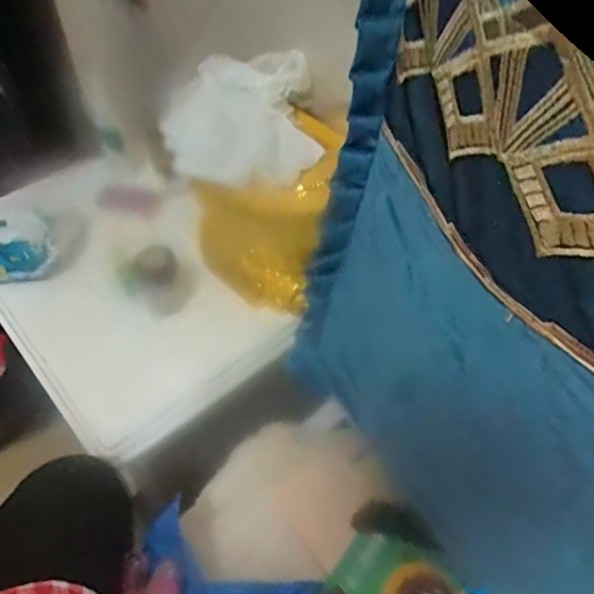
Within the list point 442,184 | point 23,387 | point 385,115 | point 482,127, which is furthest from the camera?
point 23,387

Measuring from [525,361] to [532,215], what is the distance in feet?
0.269

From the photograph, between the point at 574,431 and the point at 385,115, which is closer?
the point at 574,431

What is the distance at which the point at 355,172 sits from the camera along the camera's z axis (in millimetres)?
426

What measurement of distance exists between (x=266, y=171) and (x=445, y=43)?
32.4 centimetres

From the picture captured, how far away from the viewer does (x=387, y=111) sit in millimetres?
377

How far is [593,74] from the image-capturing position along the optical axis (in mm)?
216

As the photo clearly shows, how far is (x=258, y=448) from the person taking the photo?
60.6 centimetres

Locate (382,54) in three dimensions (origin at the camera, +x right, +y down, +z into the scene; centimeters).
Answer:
(5.5, -15.6, 35.9)

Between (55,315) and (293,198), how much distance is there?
0.364 m

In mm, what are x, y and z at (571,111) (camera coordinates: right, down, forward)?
(112, -75, 228)

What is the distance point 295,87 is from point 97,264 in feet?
1.100

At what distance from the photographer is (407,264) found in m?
0.373

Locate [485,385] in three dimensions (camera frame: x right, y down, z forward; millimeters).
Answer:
(111, 52, 332)

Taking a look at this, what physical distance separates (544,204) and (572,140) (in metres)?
0.031

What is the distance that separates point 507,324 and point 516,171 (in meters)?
0.082

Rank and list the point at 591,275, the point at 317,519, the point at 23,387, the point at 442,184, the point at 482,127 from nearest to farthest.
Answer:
1. the point at 591,275
2. the point at 482,127
3. the point at 442,184
4. the point at 317,519
5. the point at 23,387

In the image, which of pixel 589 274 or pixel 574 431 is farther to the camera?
pixel 574 431

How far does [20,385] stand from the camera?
0.995 m

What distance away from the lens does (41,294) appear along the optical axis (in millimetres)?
727

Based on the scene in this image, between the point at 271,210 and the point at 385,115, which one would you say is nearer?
the point at 385,115

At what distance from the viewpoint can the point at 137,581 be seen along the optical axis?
51.3 cm

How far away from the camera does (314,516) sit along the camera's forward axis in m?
0.546
